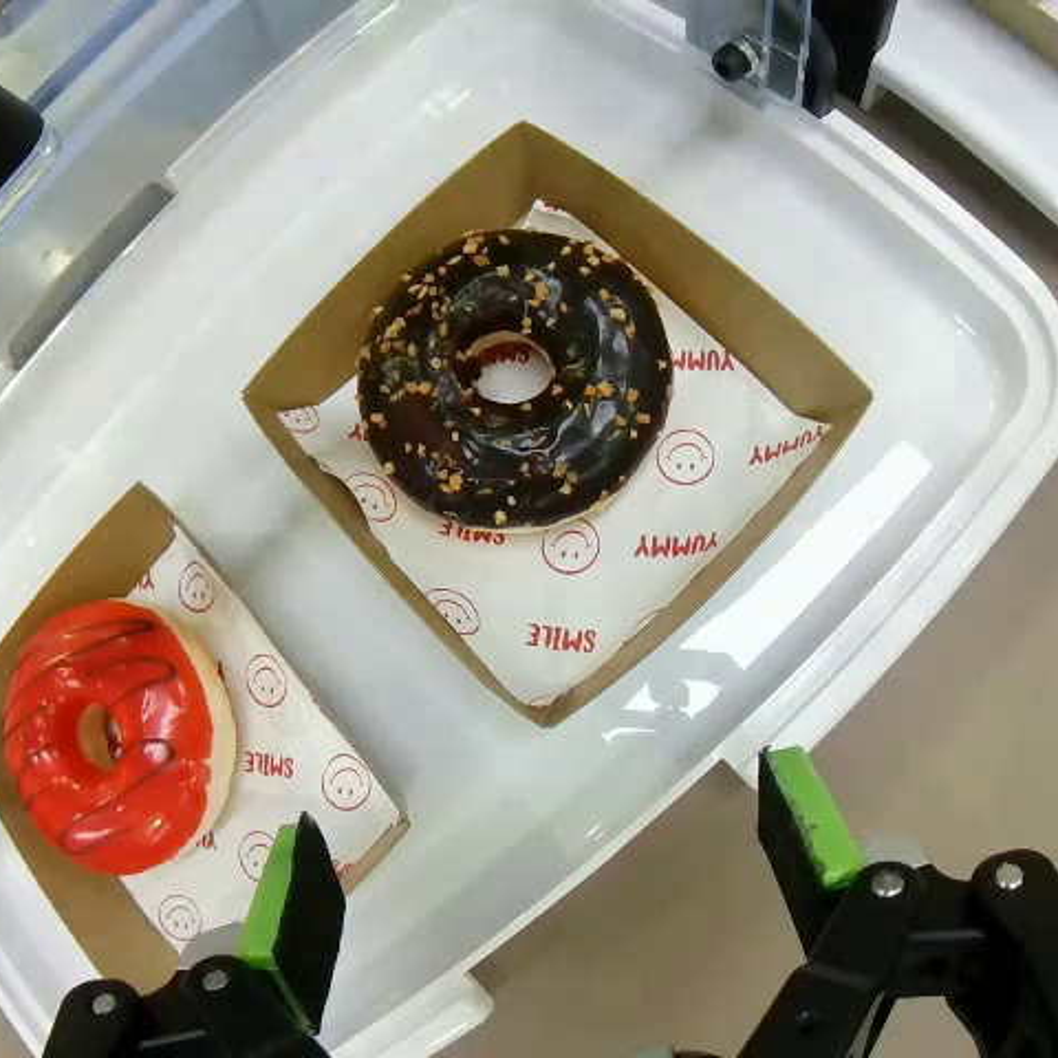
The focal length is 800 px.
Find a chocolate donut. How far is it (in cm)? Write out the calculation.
Position in the image: (541, 461)
Endpoints: (358, 378), (671, 378)
Size in pixels = 671 - 358 = 313 px
Real size ~ 9.2 cm
Distance from the camera = focal length * real size / size in pixels = 800 * 9.2 / 313 = 23.5 cm
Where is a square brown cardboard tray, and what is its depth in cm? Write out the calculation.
Position in the image: (527, 166)
Endpoints: (382, 242), (722, 582)
Size in pixels = sqrt((722 - 382)**2 + (582 - 242)**2) = 481 px
Real size ~ 14.5 cm
Distance from the camera = focal length * real size / size in pixels = 800 * 14.5 / 481 = 24.1 cm
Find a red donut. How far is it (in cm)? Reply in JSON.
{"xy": [111, 682], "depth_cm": 23.8}
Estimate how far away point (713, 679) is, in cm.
22.6
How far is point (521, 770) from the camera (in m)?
0.24
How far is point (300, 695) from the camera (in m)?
0.25
